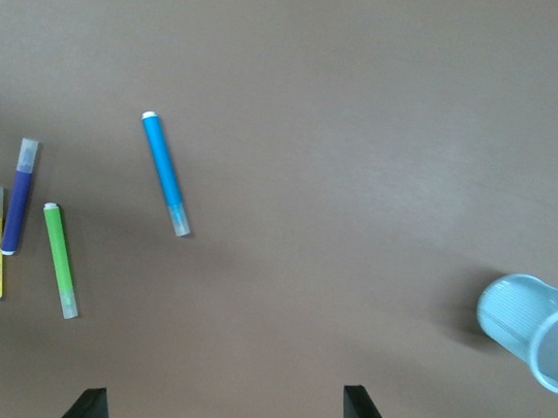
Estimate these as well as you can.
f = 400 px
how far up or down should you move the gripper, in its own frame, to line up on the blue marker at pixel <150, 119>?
up: 164 millimeters

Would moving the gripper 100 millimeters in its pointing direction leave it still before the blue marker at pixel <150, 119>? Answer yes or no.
yes

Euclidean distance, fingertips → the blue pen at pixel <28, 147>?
383 millimeters

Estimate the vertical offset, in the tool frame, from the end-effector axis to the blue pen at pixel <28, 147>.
up: 138 millimeters

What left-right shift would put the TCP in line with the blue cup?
right: 270 millimeters

